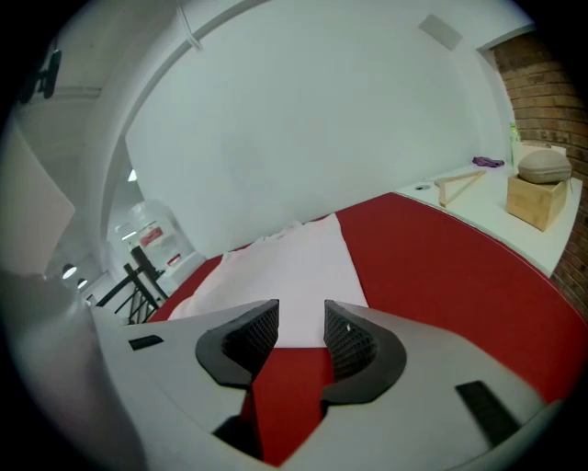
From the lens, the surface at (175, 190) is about 693 millimetres away.
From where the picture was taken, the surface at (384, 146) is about 484 millimetres away.
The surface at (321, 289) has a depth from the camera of 231 millimetres.
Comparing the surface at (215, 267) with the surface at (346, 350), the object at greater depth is the surface at (215, 267).
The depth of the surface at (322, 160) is 548 millimetres.
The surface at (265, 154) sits 563 millimetres from the camera.
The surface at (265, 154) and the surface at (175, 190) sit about 662 millimetres from each other.
